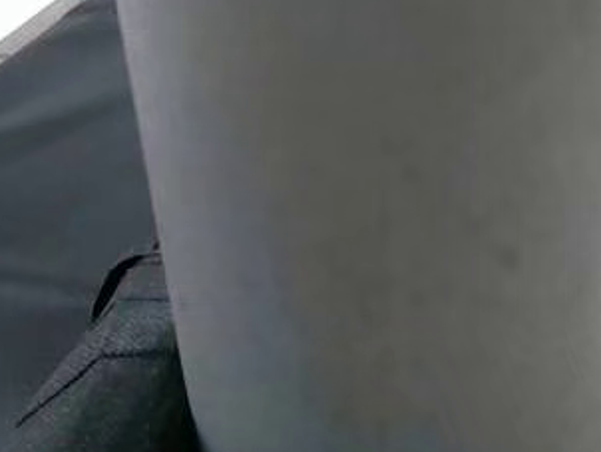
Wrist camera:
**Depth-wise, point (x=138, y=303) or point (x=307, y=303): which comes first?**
point (x=307, y=303)

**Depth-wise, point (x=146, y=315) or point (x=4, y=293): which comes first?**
point (x=146, y=315)

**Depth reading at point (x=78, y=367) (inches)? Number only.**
2.8

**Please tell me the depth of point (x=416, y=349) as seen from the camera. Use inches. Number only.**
2.1

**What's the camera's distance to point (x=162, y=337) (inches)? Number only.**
2.8

